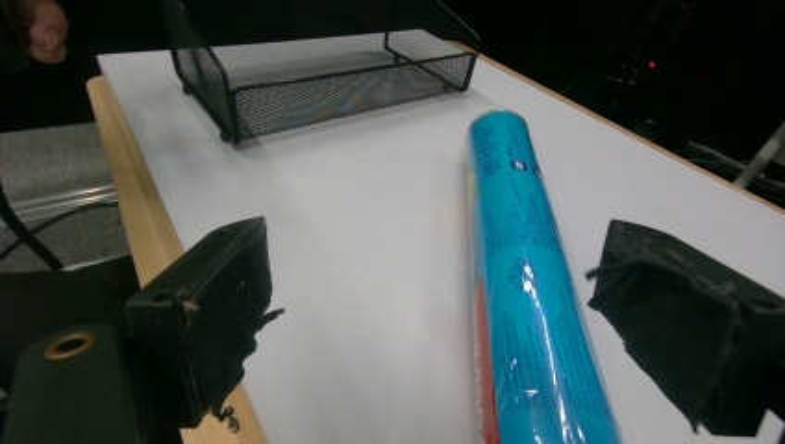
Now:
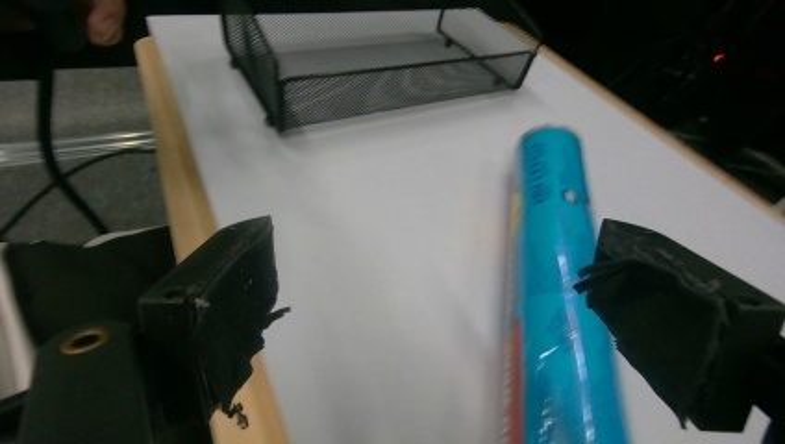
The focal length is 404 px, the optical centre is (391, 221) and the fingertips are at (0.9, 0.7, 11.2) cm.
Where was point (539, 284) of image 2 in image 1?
[498, 241]
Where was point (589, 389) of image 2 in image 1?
[556, 345]
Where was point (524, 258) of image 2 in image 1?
[482, 222]
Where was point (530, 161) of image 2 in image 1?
[480, 142]
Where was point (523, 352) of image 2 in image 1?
[487, 304]
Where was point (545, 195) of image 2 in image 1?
[496, 167]
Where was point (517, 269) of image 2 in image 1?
[476, 235]
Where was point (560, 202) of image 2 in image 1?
[510, 170]
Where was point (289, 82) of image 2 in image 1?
[240, 91]
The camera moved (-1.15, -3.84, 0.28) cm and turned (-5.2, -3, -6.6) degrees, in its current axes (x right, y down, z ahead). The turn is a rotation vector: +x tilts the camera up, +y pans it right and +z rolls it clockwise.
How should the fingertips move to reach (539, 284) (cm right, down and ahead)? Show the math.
Match in image 1: (498, 241)
Lens distortion: small
Without the rotation = (498, 241) rotated by (5.2, 3, 6.6) degrees = (520, 218)
Parallax in y = 218 - 284 = -66 px
Pixels from centre = 218 - 221 = -3 px
Depth = (focal length · move down - pixels from centre · move ahead) / parallax = (404 · (-3.84) - (-3) · 0.28) / (-66) = (-1551.36 - (-0.84)) / (-66) = -1550.52 / (-66) = 23.5 cm
Right of the camera = (x - centre x) · depth / focal length = (539 - 391) · 23.5 / 404 = 8.6 cm
Down from the camera = (y - centre y) · depth / focal length = (284 - 221) · 23.5 / 404 = 3.7 cm
Offset = (right, down, depth) - fingertips = (8.6, 3.7, 23.5) - (0.9, 0.7, 11.2) = (7.7, 3.0, 12.3) cm
Between the fingers? no
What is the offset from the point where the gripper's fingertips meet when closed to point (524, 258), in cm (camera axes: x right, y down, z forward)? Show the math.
Match in image 1: (482, 222)
Lens distortion: small
Without the rotation = (482, 222) rotated by (5.2, 3, 6.6) degrees = (506, 197)
Parallax in y = 197 - 258 = -61 px
Pixels from centre = 197 - 221 = -24 px
Depth = (focal length · move down - pixels from centre · move ahead) / parallax = (404 · (-3.84) - (-24) · 0.28) / (-61) = (-1551.36 - (-6.72)) / (-61) = -1544.64 / (-61) = 25.3 cm
Right of the camera = (x - centre x) · depth / focal length = (524 - 391) · 25.3 / 404 = 8.3 cm
Down from the camera = (y - centre y) · depth / focal length = (258 - 221) · 25.3 / 404 = 2.3 cm
Offset = (right, down, depth) - fingertips = (8.3, 2.3, 25.3) - (0.9, 0.7, 11.2) = (7.4, 1.6, 14.1) cm
Between the fingers? no
